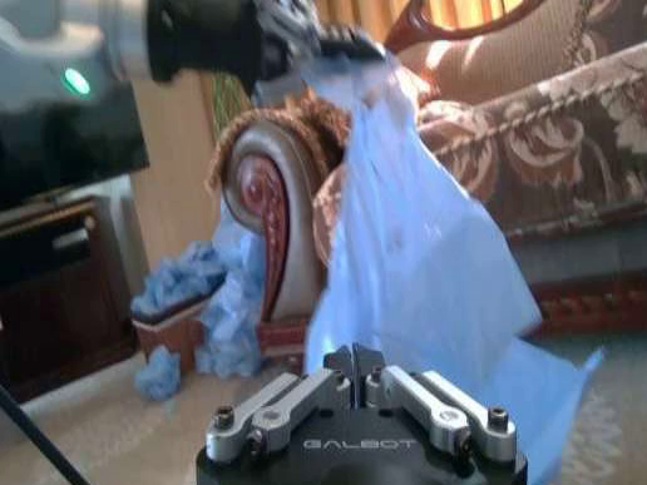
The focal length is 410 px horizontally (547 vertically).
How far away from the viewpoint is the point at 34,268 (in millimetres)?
1945

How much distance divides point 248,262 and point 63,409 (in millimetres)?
901

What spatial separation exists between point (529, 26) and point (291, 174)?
106.2cm

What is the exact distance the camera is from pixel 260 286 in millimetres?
1525

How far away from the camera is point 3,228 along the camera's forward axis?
189.4cm

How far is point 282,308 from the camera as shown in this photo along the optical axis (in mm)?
1206

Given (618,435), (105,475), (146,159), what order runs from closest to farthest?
1. (618,435)
2. (105,475)
3. (146,159)

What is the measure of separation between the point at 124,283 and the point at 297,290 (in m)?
1.495

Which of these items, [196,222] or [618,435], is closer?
[618,435]

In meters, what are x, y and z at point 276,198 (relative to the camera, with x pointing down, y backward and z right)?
(-0.093, -1.141, -0.132)

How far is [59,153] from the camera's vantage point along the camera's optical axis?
211.0 centimetres

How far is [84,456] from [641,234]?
148.8 cm

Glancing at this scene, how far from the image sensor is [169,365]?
146.1 cm

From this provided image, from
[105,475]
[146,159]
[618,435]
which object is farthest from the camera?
[146,159]

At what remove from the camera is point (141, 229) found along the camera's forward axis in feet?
7.855

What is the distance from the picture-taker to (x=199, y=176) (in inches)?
107.12

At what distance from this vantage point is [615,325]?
0.806 meters

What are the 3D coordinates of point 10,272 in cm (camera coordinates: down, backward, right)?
(10.5, -189.5, -146.2)

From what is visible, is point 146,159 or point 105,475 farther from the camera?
point 146,159

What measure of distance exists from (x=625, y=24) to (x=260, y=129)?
3.484 feet

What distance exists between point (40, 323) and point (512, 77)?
2234mm

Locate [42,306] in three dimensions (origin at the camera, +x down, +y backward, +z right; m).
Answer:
(0.230, -1.954, -1.353)

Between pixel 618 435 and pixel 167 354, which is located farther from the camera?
pixel 167 354
